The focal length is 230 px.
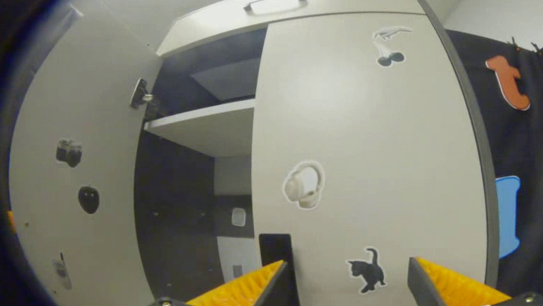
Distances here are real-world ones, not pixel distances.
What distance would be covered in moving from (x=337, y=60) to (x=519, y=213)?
743 mm

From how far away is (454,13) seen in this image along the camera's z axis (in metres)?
1.24

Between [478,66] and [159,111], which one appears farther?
[478,66]

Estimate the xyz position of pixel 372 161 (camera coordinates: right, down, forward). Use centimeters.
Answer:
(9.5, 0.9, 20.2)

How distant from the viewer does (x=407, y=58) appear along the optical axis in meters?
0.22

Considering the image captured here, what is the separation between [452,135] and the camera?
7.16 inches

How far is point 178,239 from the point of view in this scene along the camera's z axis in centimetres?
42.5

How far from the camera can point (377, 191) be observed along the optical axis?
0.630 feet

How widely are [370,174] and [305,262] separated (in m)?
0.12

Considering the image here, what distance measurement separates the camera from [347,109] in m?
0.23

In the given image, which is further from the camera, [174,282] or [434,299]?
[174,282]

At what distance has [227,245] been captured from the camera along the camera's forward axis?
542 mm

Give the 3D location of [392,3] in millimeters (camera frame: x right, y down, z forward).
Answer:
(166, -286, 265)

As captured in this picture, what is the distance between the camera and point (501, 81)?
1.505 ft

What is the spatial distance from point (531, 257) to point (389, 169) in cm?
78.9

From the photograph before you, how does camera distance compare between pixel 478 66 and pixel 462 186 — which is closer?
pixel 462 186

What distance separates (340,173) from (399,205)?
66 mm
